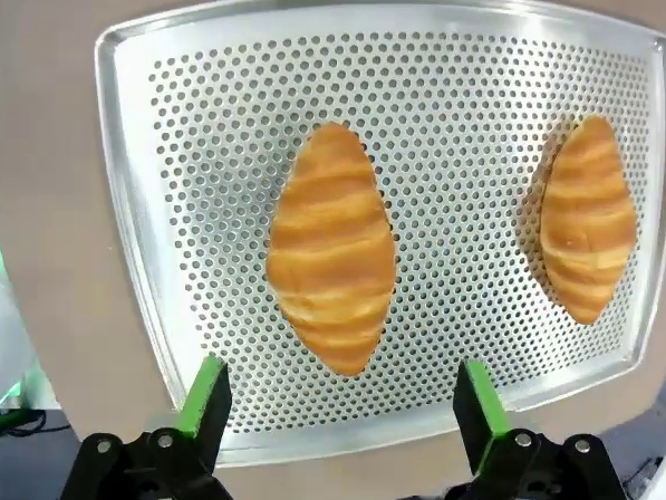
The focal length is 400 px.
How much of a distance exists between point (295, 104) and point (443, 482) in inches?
13.47

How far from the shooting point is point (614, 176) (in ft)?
0.677

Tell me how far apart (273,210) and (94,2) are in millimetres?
173

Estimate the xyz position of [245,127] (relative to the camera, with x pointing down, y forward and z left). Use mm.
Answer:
(-68, 214, 48)

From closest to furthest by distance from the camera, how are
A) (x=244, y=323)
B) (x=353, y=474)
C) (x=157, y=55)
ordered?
(x=157, y=55)
(x=244, y=323)
(x=353, y=474)

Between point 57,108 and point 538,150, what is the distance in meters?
0.305

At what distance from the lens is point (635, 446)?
160.3 centimetres

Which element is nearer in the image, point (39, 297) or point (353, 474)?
point (39, 297)

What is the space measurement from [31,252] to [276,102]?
0.624 feet

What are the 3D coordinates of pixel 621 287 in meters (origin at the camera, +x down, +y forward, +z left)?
(0.031, 0.281, -0.244)

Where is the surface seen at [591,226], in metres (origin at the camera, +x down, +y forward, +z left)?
(-0.015, 0.210, -0.156)

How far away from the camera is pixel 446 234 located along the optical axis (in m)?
0.246

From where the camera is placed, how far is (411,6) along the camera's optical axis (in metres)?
0.201

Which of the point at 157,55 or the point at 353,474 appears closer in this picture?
the point at 157,55

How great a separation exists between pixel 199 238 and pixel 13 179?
0.454ft

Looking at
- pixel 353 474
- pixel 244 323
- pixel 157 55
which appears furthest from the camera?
pixel 353 474

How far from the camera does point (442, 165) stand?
23.3cm

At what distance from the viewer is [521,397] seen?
0.298 meters

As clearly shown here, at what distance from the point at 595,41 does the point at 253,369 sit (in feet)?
1.087

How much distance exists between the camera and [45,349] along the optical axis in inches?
9.53

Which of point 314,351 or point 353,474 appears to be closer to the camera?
point 314,351

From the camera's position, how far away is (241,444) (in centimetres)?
28.2

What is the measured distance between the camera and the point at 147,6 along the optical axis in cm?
18.5
